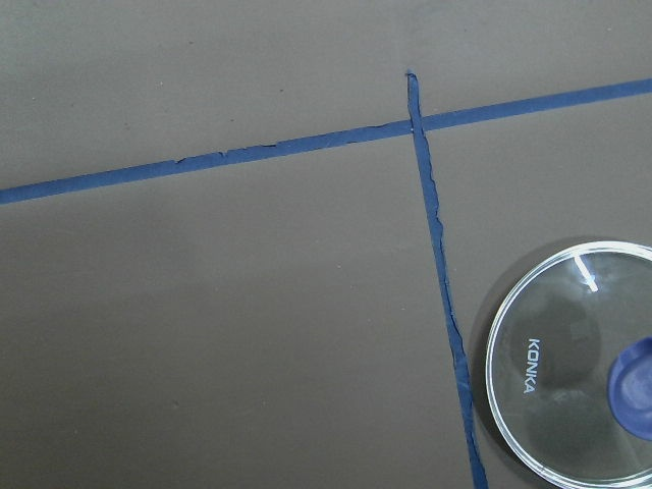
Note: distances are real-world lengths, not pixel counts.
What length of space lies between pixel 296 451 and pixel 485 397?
135 millimetres

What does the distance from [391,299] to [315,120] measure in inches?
5.26

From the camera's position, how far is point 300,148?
32.6 centimetres

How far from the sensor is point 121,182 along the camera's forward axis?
0.325 metres

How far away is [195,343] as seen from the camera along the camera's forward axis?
0.325 m

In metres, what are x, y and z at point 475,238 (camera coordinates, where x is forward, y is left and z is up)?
(0.328, -0.103, 0.006)

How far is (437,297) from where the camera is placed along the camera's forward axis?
327mm

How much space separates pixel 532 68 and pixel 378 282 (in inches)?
7.21

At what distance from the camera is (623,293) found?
12.84 inches

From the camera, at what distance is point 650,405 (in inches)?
10.97

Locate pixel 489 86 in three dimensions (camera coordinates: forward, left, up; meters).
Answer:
(0.328, -0.113, 0.112)

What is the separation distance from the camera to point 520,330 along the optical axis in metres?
0.325

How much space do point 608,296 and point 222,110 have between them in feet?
0.968

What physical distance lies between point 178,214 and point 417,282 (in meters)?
0.170

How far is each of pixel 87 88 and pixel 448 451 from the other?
35.3cm

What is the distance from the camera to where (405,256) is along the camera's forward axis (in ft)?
1.072

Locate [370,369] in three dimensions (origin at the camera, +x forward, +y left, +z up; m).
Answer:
(0.326, -0.030, -0.084)

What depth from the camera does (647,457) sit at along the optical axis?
32.1cm
